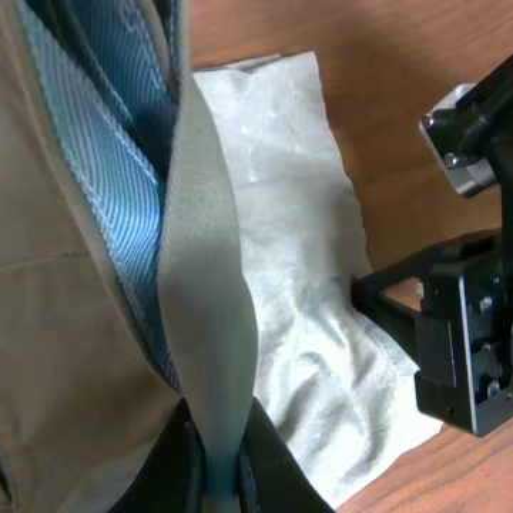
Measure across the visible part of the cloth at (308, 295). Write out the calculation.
Physical size ≈ 25.0 cm
Edge pixels: (231, 70), (371, 479)
Apparent size = √((371 − 231)² + (479 − 70)²) = 432 px
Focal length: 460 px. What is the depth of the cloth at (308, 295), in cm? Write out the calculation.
Distance = focal length × physical size / apparent size = 460 × 25.0 / 432 = 26.6 cm
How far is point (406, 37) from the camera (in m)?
0.331
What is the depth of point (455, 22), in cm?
34.6
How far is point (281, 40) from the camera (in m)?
0.302
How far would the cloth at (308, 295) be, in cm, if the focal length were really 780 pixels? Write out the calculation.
Distance = focal length × physical size / apparent size = 780 × 25.0 / 432 = 45.1 cm
